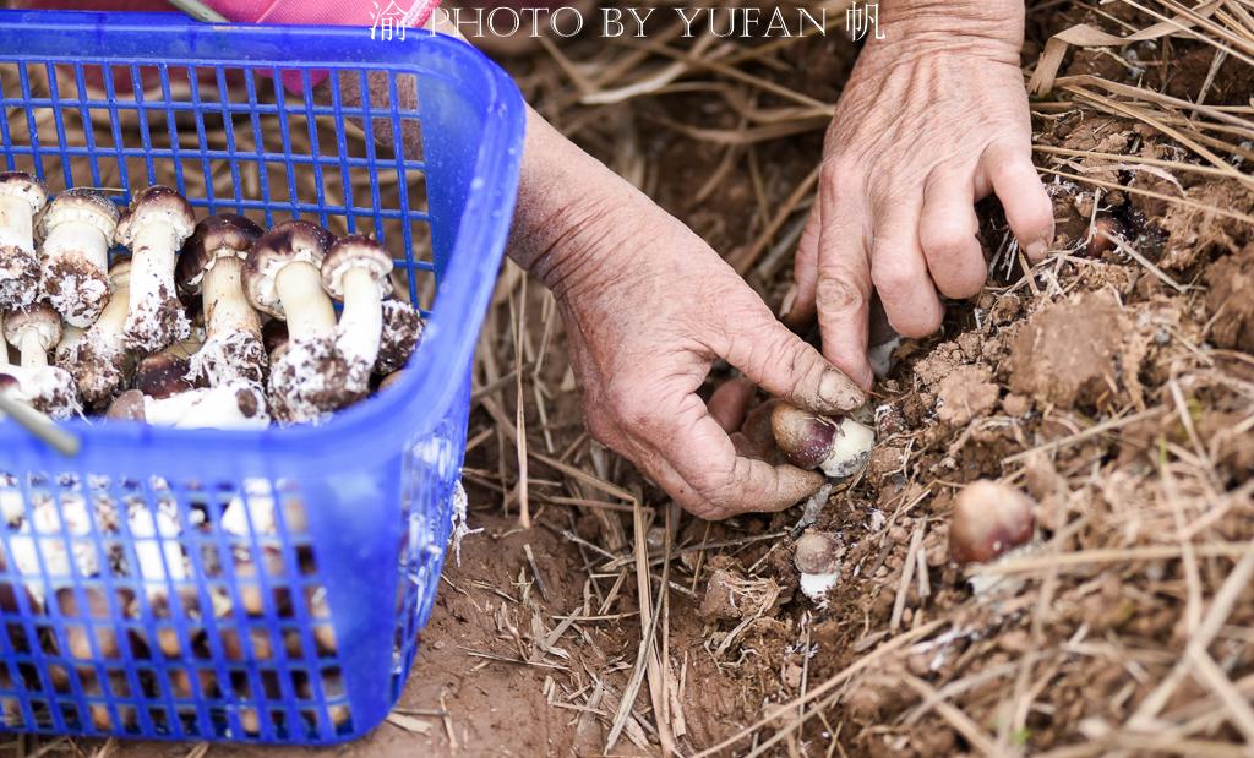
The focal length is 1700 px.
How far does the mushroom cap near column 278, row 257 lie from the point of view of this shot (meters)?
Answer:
~0.615 m
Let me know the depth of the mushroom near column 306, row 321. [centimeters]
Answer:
~60.5 cm
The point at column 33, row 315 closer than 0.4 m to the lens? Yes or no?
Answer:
no
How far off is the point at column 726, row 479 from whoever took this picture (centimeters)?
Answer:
~62.7 cm
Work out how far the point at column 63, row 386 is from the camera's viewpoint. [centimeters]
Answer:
~59.9 cm
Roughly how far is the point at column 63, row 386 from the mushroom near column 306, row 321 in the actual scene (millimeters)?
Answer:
~88 mm
